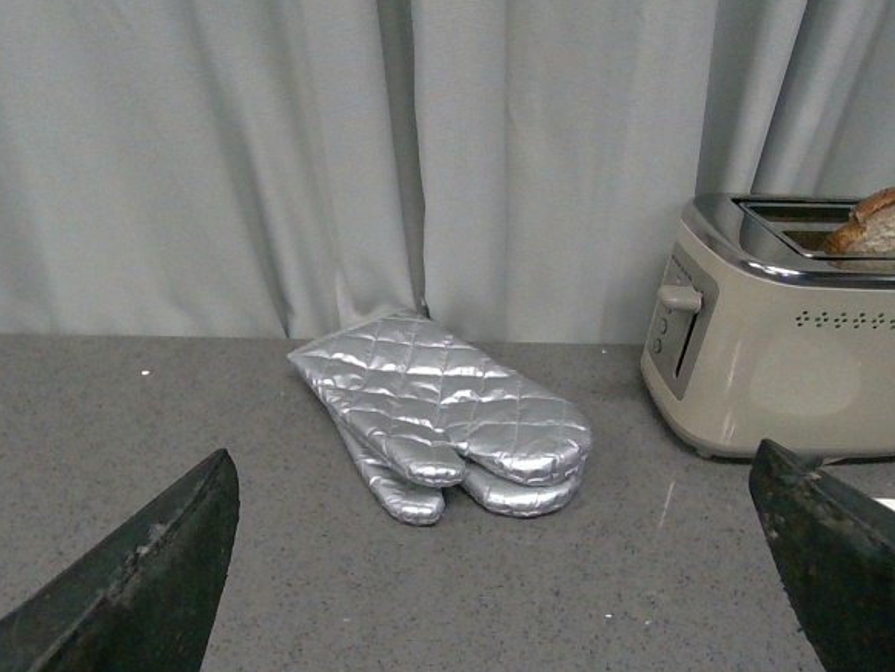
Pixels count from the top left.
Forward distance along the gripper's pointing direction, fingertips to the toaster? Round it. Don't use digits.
thirty-one centimetres
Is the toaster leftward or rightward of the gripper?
right
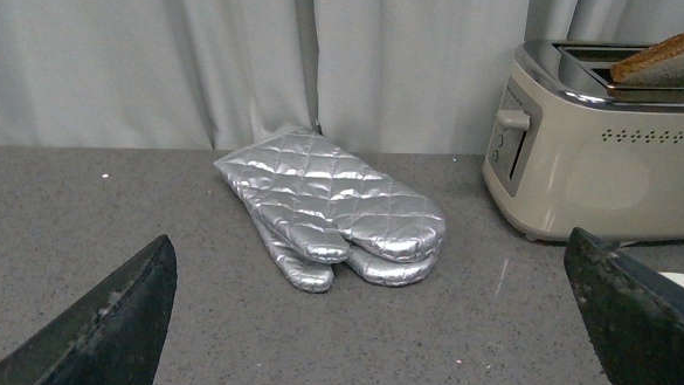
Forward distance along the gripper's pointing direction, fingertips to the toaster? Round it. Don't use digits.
thirty-one centimetres
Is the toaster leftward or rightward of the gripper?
right
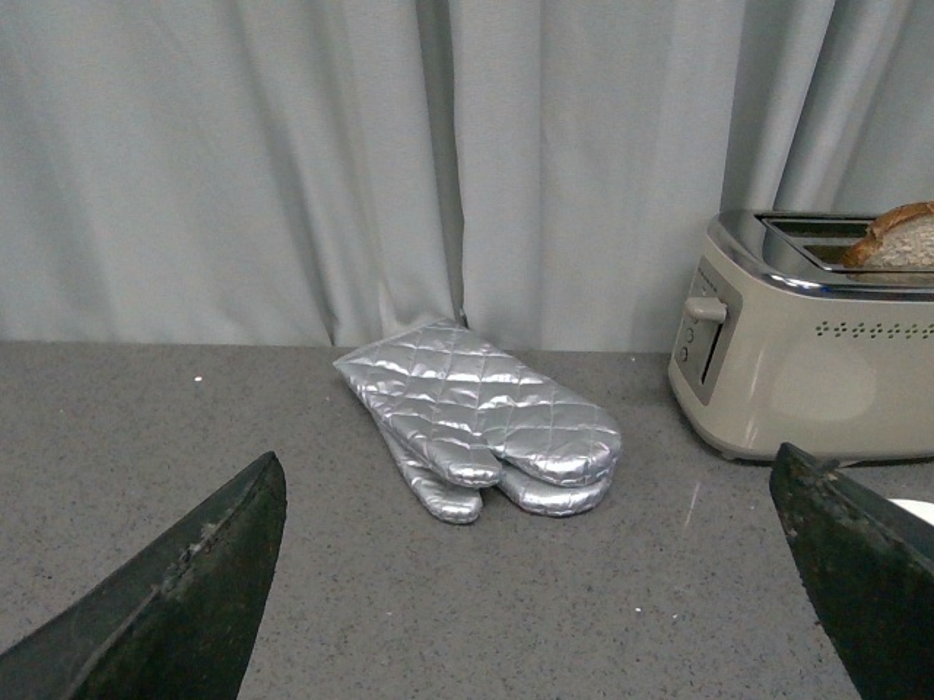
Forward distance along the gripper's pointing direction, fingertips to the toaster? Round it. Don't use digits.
thirty-one centimetres
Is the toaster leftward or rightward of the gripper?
right
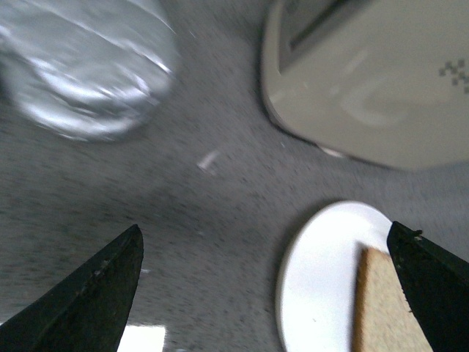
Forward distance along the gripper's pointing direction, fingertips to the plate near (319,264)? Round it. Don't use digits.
twelve centimetres
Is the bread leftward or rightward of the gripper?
right
